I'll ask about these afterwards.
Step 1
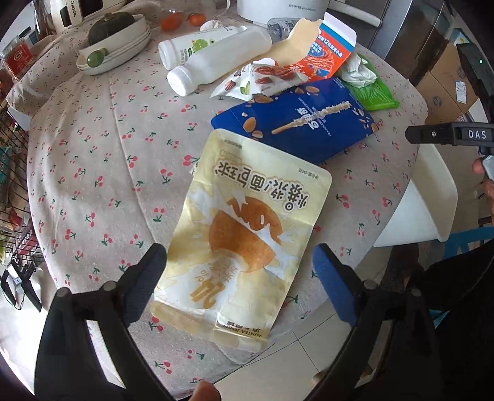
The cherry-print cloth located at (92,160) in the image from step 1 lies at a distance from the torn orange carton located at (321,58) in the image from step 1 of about 12.4 in.
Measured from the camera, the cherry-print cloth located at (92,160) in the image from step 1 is 6.7 in away.
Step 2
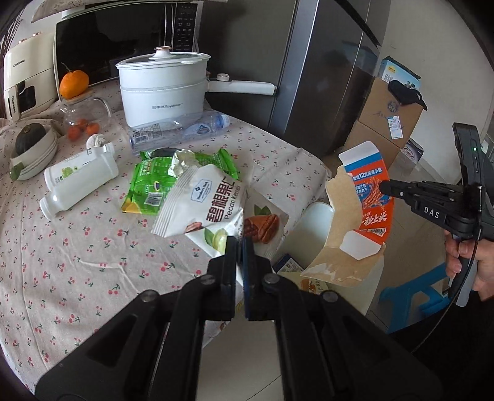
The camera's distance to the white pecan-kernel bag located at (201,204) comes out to 5.1 in.
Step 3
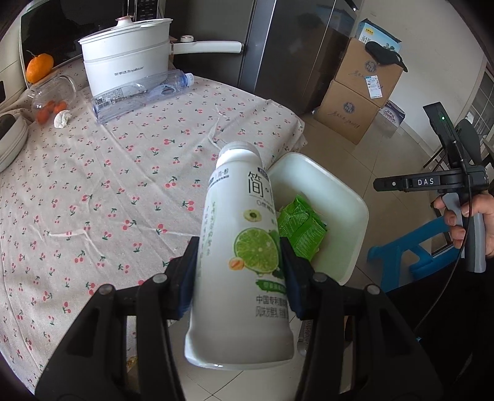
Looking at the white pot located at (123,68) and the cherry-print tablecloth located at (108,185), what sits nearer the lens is the cherry-print tablecloth.
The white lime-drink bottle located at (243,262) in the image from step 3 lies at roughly 3.0 in from the camera.
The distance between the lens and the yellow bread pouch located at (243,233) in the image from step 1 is 4.9 in.
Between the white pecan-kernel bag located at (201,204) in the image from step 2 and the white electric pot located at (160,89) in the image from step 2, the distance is 12.6 in.
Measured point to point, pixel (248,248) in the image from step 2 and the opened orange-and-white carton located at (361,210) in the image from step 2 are 6.8 in apart.
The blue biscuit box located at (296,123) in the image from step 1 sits 6.4 in from the camera.
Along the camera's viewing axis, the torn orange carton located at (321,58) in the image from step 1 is 7.5 in out.
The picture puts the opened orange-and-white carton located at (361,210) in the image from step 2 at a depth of 7.8 in.
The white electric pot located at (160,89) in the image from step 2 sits 12.7 in from the camera.
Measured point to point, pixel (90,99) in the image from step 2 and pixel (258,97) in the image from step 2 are 20.5 in apart.
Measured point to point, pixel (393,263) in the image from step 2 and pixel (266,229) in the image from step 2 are 33.5 in apart.
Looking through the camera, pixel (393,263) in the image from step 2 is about 23.2 in away.
